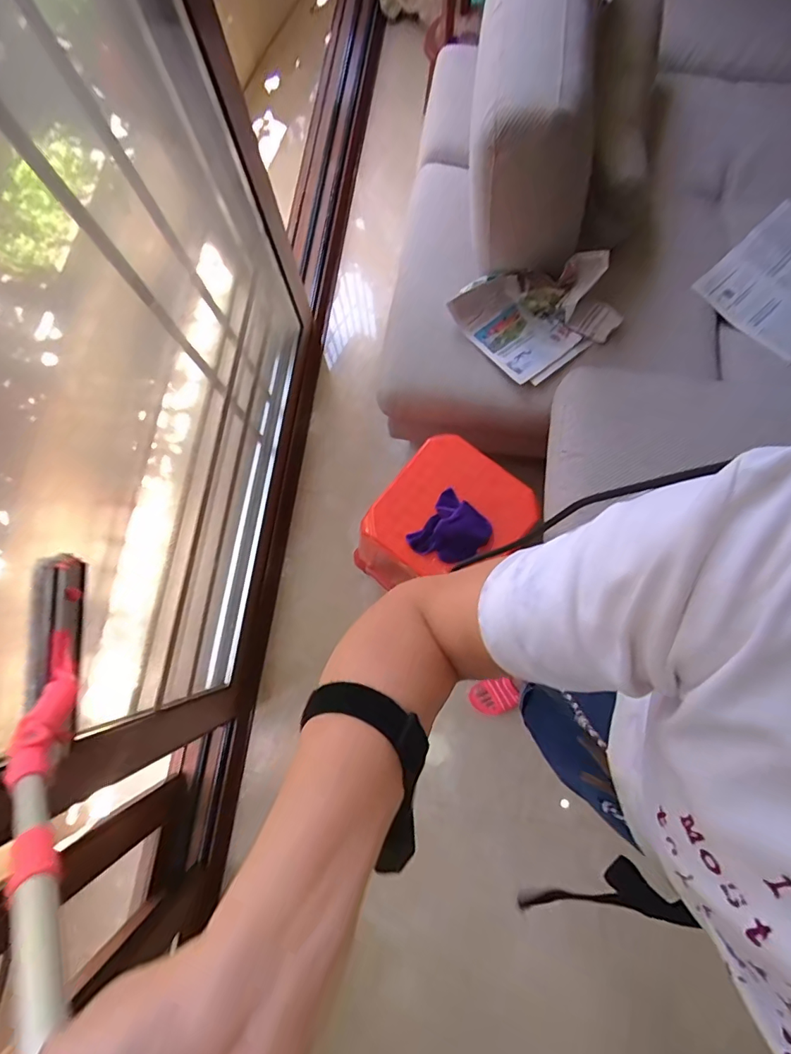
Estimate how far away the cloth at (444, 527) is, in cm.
88.9
